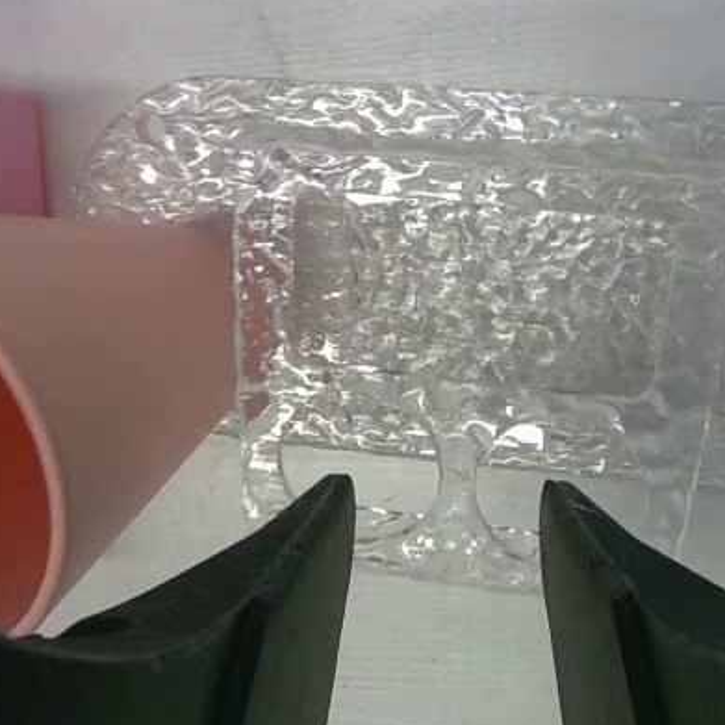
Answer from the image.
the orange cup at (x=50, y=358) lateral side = left
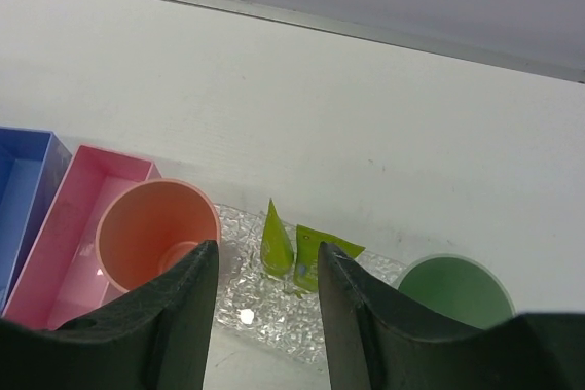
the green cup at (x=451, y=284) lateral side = right
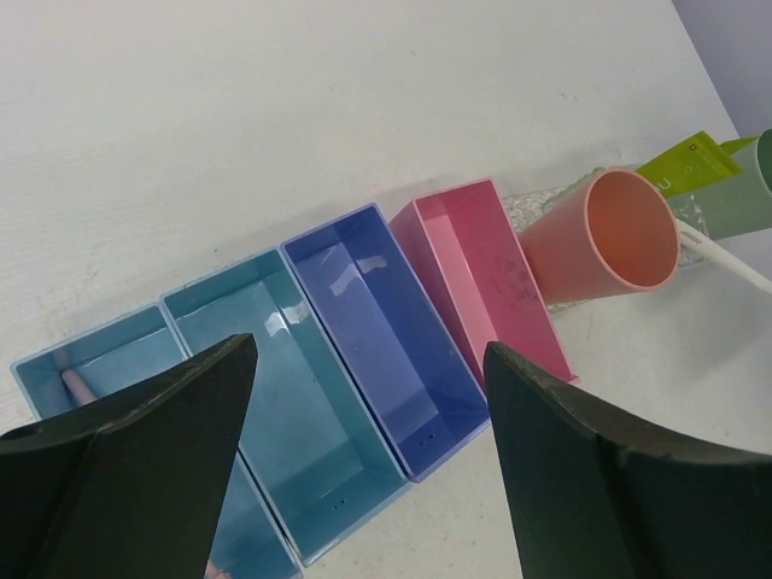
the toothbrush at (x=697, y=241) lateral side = right
